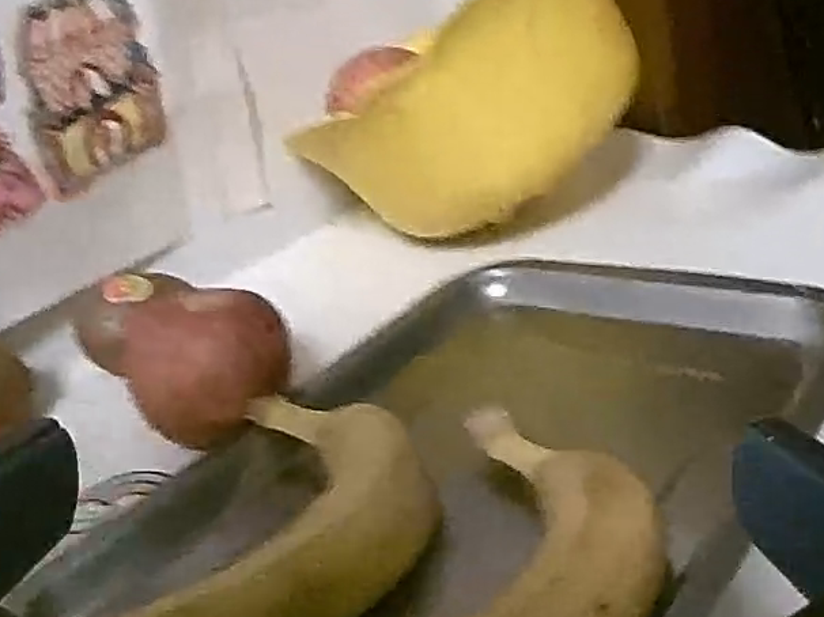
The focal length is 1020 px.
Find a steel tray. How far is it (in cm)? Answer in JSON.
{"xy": [653, 371], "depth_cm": 39.2}
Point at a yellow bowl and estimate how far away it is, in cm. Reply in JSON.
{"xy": [502, 101], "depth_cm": 47.9}
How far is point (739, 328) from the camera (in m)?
0.401
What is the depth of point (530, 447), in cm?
33.8
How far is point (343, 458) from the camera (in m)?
0.335
